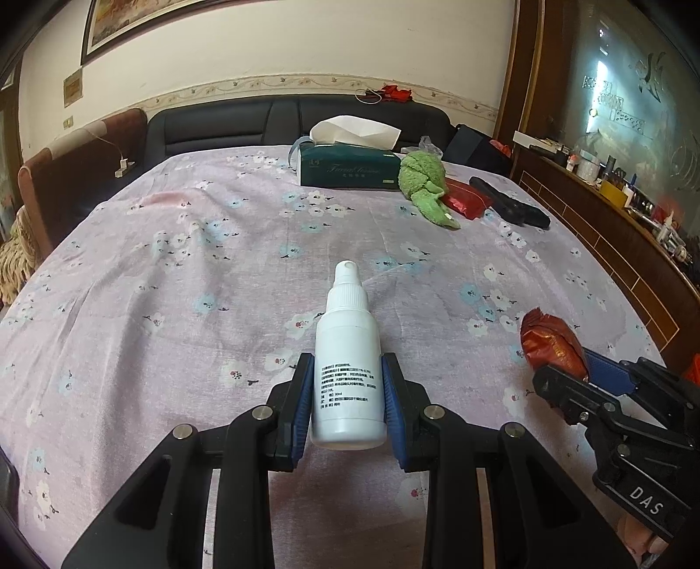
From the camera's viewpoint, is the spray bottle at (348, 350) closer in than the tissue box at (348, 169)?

yes

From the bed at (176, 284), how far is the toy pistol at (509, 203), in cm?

48 centimetres

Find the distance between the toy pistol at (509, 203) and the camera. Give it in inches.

15 inches

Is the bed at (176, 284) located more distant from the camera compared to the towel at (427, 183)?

no

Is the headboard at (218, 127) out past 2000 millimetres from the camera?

no

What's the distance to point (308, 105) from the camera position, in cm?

115 centimetres

